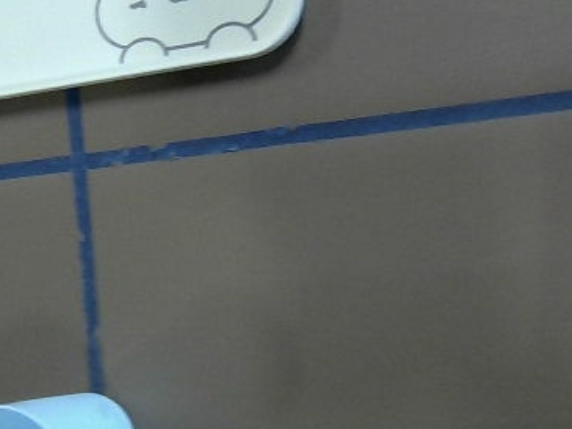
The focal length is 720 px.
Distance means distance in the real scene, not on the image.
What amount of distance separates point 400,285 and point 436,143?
0.077 meters

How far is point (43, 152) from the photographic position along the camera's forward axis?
447 millimetres

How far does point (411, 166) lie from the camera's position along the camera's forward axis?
0.383 m

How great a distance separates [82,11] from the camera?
1.443 ft

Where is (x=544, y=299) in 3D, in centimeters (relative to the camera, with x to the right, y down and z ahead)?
(13.0, 4.3, 36.1)

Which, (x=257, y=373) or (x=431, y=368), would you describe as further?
(x=257, y=373)

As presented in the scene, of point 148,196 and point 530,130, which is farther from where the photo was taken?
point 148,196

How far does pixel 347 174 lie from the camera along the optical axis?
15.44 inches

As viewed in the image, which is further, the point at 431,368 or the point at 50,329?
the point at 50,329

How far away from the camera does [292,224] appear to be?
0.400 metres

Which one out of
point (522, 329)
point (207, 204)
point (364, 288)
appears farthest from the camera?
point (207, 204)

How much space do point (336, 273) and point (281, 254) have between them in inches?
1.29

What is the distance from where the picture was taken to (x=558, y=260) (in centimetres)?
36.0

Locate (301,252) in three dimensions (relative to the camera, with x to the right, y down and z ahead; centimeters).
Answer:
(0.9, 2.1, 39.8)

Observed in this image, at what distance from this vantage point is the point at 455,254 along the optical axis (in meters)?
0.374

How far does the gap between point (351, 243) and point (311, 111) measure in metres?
0.076

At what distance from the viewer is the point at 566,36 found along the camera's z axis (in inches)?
14.29

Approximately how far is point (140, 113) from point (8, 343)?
0.165 meters

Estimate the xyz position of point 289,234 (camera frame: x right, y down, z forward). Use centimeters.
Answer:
(0.2, 1.1, 40.0)

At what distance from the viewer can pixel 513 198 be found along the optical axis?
0.367m

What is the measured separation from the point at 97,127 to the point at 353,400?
218 millimetres

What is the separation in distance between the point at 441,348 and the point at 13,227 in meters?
0.269

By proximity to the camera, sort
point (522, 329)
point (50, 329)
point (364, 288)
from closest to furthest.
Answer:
point (522, 329) → point (364, 288) → point (50, 329)
